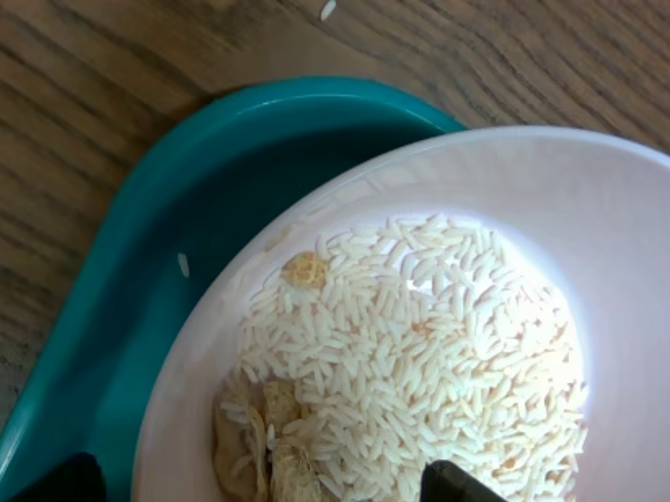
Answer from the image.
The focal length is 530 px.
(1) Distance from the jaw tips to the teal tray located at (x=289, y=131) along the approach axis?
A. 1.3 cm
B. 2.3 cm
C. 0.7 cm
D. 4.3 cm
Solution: D. 4.3 cm
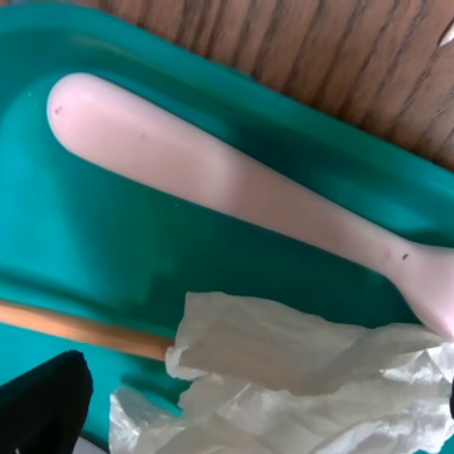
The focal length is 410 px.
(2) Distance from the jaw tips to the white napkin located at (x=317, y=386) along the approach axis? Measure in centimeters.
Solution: 0.8 cm
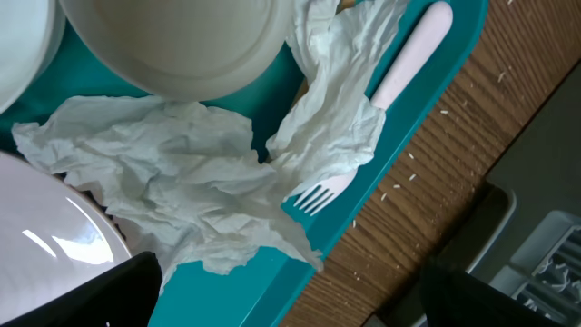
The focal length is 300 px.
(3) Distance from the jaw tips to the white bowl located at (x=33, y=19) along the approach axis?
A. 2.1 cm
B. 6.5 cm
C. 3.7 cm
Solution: B. 6.5 cm
